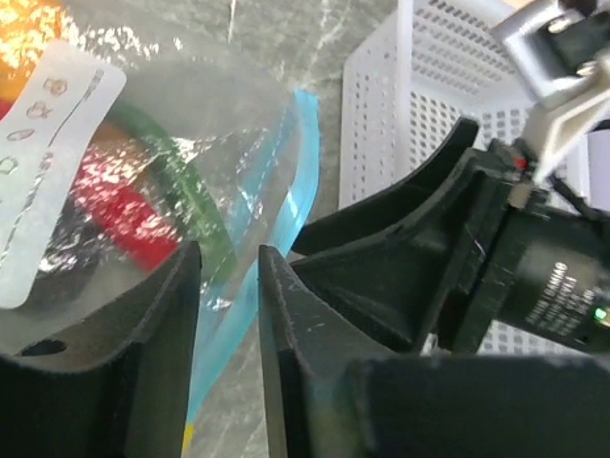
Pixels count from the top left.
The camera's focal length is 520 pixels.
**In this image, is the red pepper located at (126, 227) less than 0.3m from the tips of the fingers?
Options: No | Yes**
Yes

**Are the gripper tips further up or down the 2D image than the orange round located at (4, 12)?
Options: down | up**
down

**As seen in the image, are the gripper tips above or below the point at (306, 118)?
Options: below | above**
below

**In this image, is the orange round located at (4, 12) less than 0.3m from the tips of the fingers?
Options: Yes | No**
Yes

